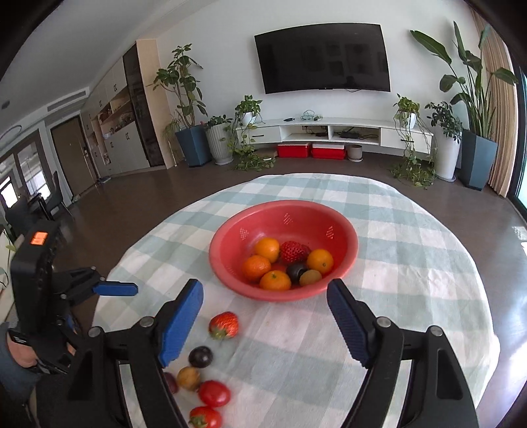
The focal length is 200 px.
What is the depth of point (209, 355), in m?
0.18
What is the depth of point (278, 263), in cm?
29.6
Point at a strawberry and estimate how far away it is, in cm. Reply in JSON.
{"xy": [225, 325], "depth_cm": 20.3}
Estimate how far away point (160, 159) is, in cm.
287.1
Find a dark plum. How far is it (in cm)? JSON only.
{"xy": [200, 356], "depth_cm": 17.5}
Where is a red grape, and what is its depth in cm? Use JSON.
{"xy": [171, 383], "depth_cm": 15.6}
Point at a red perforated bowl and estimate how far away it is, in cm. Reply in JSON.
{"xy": [231, 280], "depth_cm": 21.3}
